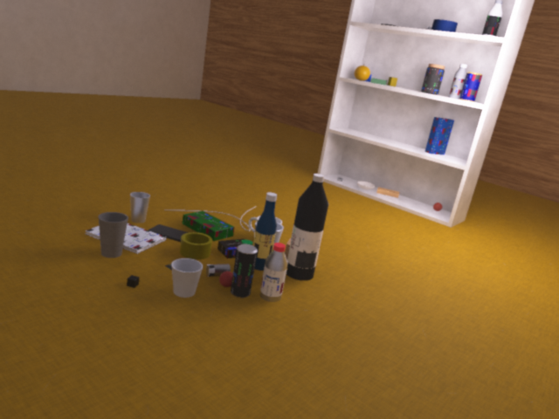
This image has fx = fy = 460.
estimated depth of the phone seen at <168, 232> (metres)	1.49
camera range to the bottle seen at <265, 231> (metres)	1.32
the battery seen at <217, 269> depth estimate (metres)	1.26
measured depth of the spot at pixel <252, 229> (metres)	1.60
